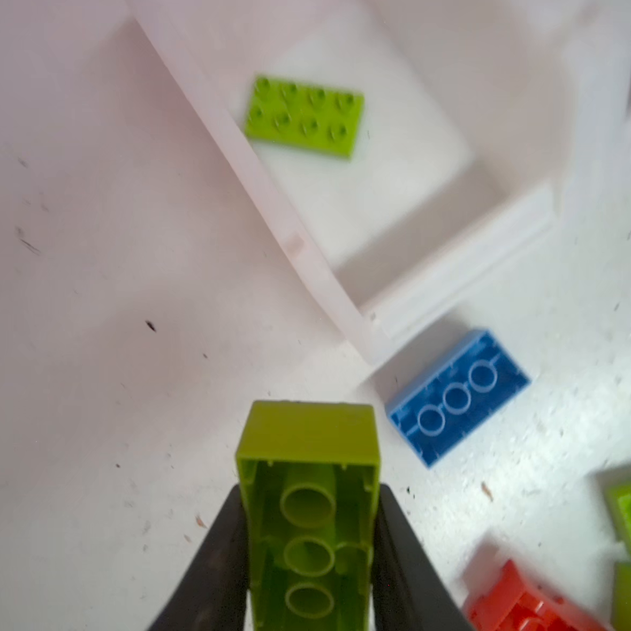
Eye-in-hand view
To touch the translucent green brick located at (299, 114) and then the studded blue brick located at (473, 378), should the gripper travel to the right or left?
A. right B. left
A. right
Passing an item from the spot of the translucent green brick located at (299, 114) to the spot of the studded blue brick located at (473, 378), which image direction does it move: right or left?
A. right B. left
A. right
